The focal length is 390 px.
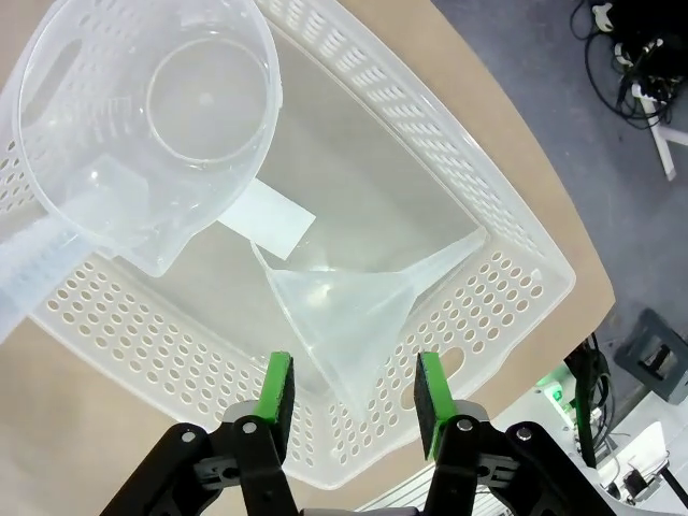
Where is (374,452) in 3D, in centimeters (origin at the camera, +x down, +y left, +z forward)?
(12.1, -1.8, 23.3)

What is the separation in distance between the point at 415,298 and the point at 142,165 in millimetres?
199

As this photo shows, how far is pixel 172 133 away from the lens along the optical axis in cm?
20.5

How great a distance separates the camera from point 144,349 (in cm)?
21.0

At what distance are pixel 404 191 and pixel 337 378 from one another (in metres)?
0.139

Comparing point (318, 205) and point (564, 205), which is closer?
point (318, 205)

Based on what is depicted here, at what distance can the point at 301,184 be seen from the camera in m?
0.229

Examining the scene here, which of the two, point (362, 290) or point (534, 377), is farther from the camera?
point (534, 377)

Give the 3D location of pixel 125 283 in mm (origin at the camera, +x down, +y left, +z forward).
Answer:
(12, 148, 232)

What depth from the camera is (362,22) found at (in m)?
0.192

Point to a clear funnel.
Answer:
(355, 306)

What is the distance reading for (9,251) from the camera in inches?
6.25

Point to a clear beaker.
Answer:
(152, 117)

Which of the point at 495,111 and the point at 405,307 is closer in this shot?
the point at 495,111

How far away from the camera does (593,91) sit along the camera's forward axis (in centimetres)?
92.5

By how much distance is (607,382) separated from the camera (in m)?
0.516

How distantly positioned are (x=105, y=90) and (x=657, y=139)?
1.520 metres

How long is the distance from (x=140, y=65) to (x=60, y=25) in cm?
7.1

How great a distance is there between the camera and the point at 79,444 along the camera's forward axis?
0.296 metres
